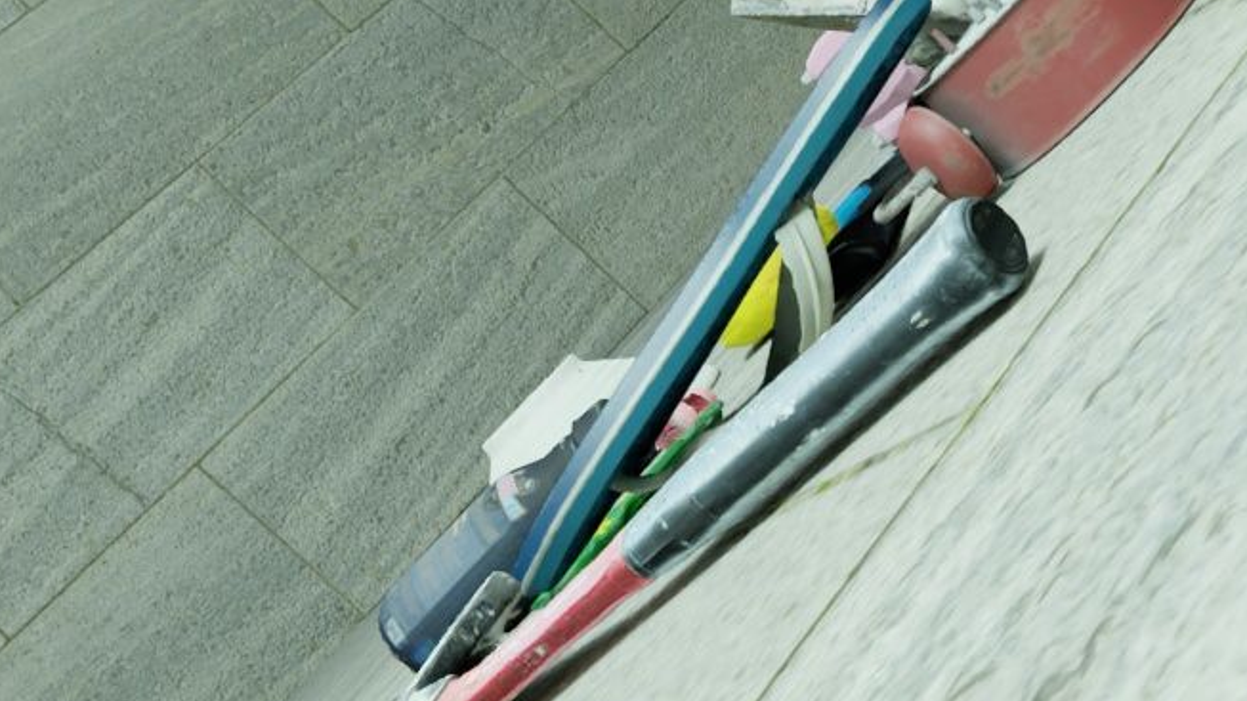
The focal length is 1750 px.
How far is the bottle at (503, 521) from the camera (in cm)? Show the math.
Edge pixels: (603, 405), (381, 637)
Actual span ~ 15.6 cm
Span in pixels = sqrt((603 - 381)**2 + (637 - 405)**2) = 321 px
Distance = focal length * actual span / span in pixels = 1750 * 15.6 / 321 = 85.0 cm
